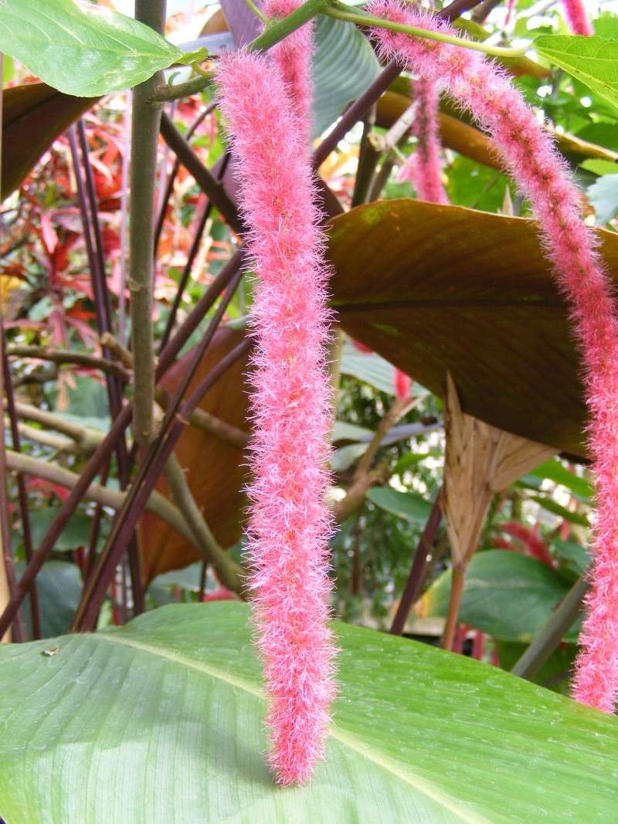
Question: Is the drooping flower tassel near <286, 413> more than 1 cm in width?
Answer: yep

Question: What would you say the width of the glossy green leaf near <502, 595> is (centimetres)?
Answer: 6.0

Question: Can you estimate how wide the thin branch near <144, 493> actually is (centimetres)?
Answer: 0.8

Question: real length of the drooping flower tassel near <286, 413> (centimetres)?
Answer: 25.9

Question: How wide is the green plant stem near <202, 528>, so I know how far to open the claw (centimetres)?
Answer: 1.0

